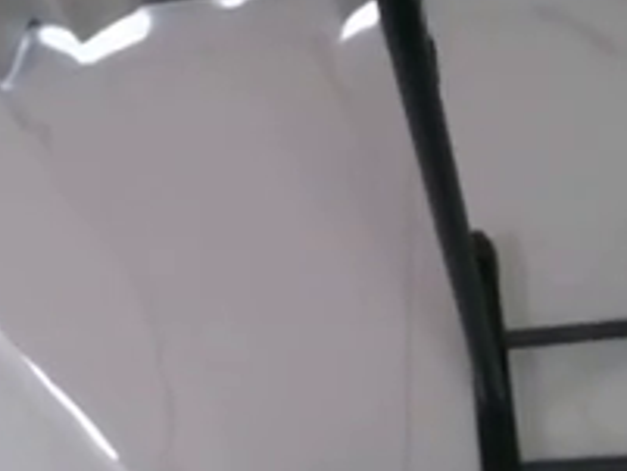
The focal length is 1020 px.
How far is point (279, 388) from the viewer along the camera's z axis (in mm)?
1096

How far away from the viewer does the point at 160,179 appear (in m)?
1.301

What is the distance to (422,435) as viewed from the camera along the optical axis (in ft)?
3.390

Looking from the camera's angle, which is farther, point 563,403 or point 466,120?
point 466,120

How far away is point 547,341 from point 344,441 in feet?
0.750

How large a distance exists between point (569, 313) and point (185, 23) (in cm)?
70.2

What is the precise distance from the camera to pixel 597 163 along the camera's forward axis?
1.170 m

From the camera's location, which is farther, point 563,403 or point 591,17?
point 591,17

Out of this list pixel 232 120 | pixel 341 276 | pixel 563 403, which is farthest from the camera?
pixel 232 120

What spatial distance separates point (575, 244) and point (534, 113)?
189 mm

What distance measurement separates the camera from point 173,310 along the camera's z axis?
46.49 inches

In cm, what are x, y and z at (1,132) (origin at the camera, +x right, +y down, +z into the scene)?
(-45.2, -14.9, 141.8)

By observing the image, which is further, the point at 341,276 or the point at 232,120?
the point at 232,120

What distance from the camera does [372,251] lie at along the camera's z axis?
117.0 cm

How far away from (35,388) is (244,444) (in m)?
0.271

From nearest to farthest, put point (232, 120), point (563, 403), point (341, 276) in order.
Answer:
point (563, 403)
point (341, 276)
point (232, 120)

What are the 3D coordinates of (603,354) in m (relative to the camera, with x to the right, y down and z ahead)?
(0.283, 0.117, 1.041)

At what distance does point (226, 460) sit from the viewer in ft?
3.480

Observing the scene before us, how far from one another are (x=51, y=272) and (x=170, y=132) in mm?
249

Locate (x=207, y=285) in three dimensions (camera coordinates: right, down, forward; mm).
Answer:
(-127, 59, 1190)

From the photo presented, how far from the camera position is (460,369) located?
3.495ft

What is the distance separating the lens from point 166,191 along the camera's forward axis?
1.286 meters

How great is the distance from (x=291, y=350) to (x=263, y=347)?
3.3 centimetres
